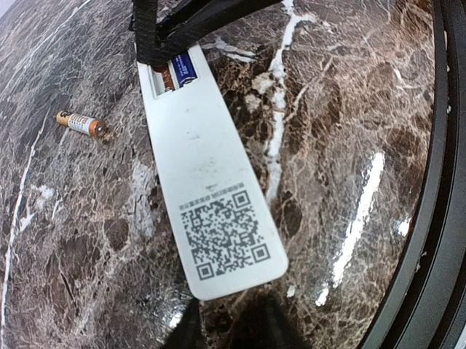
Distance (the white remote control at pixel column 228, row 243, the battery at pixel column 95, row 127): 10.1 cm
the white remote control at pixel column 228, row 243 width estimate: 3.4 cm
more remote of the white remote control at pixel column 228, row 243 and the battery at pixel column 95, row 127: the battery
